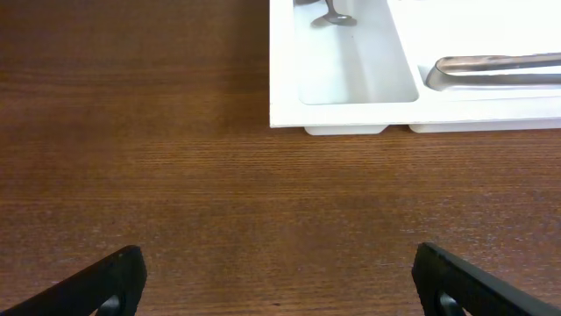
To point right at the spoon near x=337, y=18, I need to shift 5.5 centimetres right and 7.3 centimetres up.
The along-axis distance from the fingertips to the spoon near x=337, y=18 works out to 23.8 centimetres.
